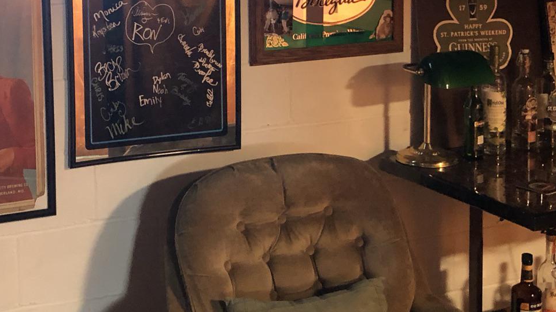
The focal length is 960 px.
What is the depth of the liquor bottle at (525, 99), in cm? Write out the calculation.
Endpoints: (523, 49), (526, 150)
Actual span ≈ 31.6 cm
Span in pixels = √((526 − 523)² + (150 − 49)²) = 101 px
Depth = focal length × actual span / span in pixels = 960 × 31.6 / 101 = 300.4 cm
